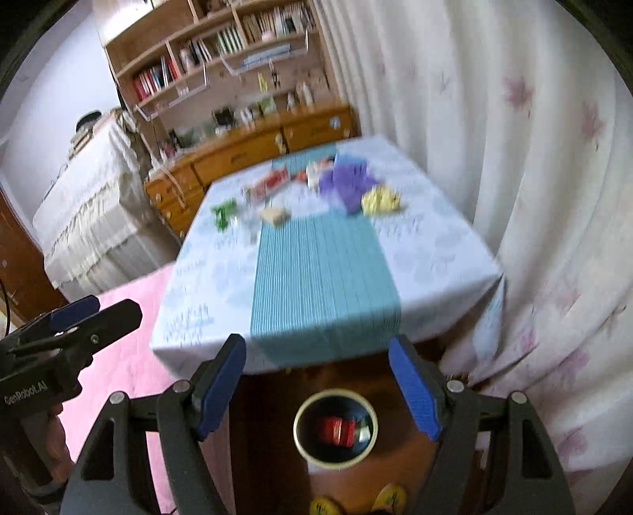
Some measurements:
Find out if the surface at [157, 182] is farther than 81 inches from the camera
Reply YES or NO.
NO
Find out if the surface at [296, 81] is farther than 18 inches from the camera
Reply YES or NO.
YES
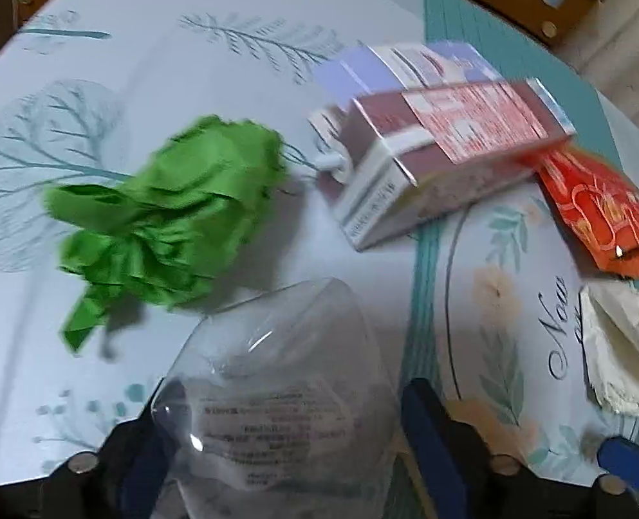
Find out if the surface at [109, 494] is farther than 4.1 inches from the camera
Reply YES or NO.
NO
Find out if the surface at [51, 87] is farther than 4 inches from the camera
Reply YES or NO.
YES
